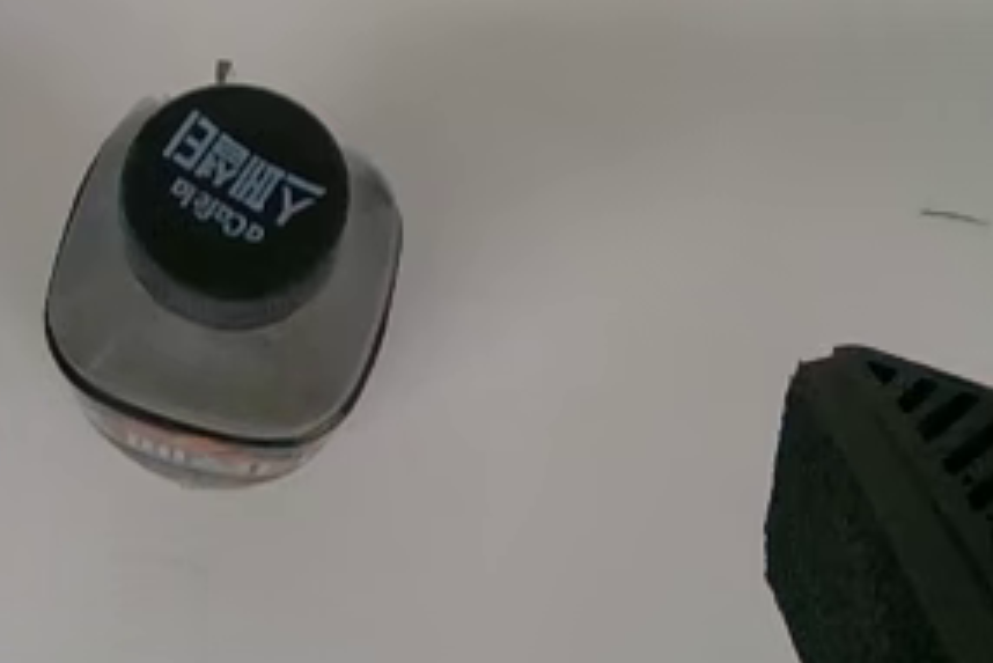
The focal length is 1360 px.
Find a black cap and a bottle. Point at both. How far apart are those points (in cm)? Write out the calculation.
Black cap: at (230, 178), depth ≈ 22.1 cm
Bottle: at (217, 310), depth ≈ 22.1 cm
Difference in the image plane ≈ 2.2 cm
Depth difference = 22.1 − 22.1 = 0.0 cm
Straight-line distance = √(difference in the image plane² + depth difference²) = √(2.2² + 0.0²) = 2.2 cm
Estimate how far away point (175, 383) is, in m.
0.242
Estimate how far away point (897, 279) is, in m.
0.421
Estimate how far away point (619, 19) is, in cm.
43.3
